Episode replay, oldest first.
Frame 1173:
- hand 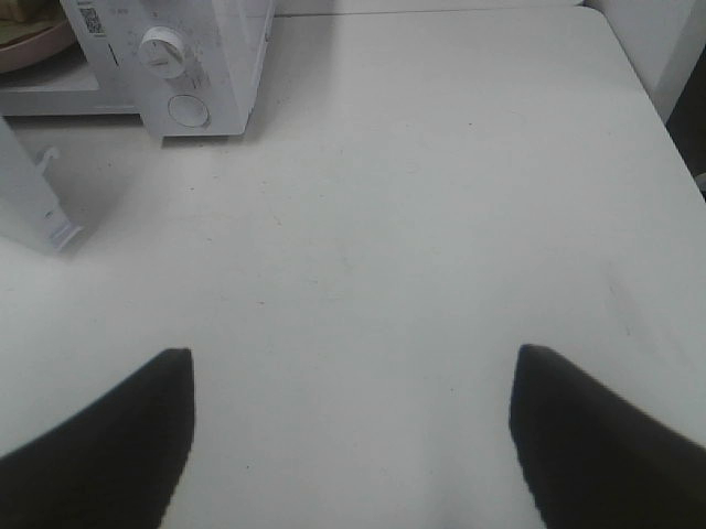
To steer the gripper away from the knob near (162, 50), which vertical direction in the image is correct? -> down
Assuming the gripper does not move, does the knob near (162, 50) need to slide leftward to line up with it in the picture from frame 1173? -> No.
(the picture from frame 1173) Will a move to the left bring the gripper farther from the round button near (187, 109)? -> No.
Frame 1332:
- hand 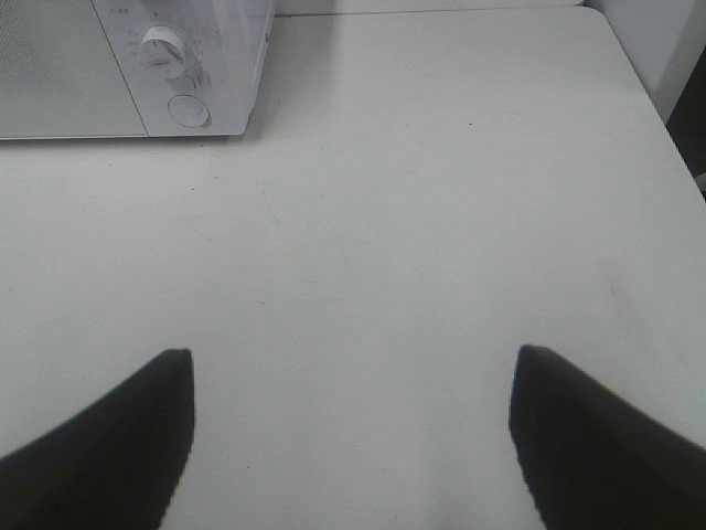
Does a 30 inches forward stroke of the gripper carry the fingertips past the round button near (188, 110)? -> Yes.
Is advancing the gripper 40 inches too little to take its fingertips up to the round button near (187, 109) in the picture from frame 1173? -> No.
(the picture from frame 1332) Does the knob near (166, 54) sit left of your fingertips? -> Yes.
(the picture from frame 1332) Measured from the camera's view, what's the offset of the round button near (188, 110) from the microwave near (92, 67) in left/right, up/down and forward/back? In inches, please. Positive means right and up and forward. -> 2.8, -1.1, 1.2
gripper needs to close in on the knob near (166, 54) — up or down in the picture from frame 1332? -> up
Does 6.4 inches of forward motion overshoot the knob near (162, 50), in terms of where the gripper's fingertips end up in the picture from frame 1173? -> No.
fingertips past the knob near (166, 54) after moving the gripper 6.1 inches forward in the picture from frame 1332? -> No.
